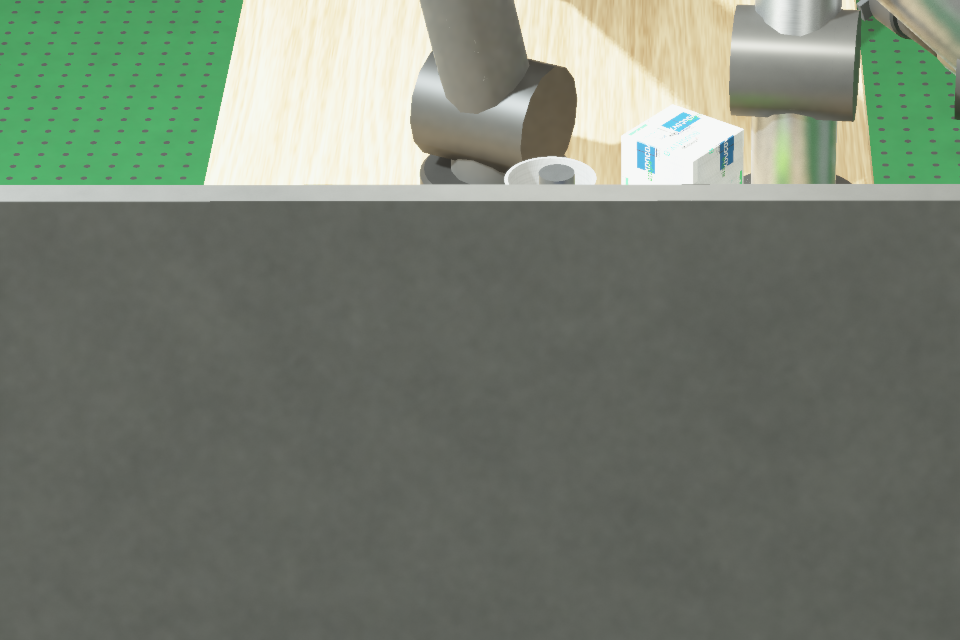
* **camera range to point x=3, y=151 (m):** 4.99
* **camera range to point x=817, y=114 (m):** 3.26
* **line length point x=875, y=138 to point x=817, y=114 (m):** 1.71
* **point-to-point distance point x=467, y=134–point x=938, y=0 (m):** 0.43
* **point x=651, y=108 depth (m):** 3.58
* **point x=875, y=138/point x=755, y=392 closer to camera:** point x=755, y=392
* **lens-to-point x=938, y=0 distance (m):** 3.27
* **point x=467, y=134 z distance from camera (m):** 3.35
